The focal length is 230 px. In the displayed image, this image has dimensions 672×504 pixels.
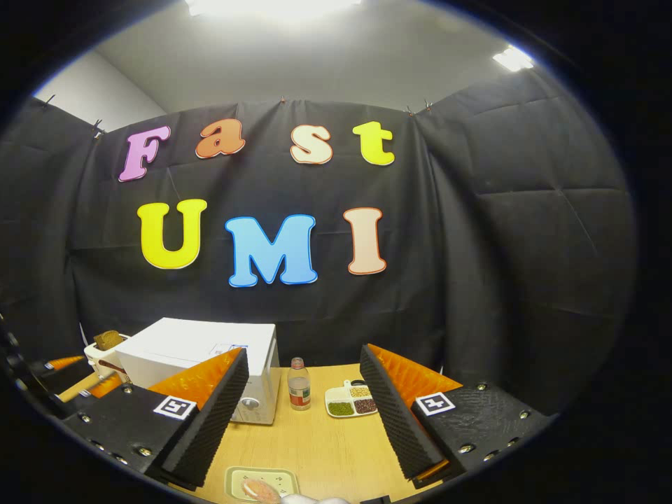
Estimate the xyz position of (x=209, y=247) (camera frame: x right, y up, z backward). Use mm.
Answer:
(-474, 22, -751)

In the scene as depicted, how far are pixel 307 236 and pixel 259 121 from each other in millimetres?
631

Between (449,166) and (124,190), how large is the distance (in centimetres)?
140.8

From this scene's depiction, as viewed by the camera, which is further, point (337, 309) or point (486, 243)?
point (337, 309)

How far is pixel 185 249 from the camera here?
2.356ft

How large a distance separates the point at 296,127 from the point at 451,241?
843 mm

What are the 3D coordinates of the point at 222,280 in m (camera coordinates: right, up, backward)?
(-0.425, -0.122, -0.765)

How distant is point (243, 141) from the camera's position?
0.776 m

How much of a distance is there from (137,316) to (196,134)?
957 millimetres

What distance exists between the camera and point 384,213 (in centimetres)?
91.6

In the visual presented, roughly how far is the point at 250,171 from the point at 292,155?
0.189 meters

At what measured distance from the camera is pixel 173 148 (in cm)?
68.9

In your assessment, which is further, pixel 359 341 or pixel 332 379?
pixel 359 341

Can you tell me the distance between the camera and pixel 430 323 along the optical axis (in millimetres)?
929

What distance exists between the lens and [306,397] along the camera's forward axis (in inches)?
18.74

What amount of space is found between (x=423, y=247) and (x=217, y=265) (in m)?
0.853

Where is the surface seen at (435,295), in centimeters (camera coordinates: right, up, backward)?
(46.1, -21.6, -93.9)

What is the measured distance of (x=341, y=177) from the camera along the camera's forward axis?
88.2 centimetres

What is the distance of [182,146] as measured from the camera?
0.702 m

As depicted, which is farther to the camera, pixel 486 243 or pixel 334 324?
pixel 334 324

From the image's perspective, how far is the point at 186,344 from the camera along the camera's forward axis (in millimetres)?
420
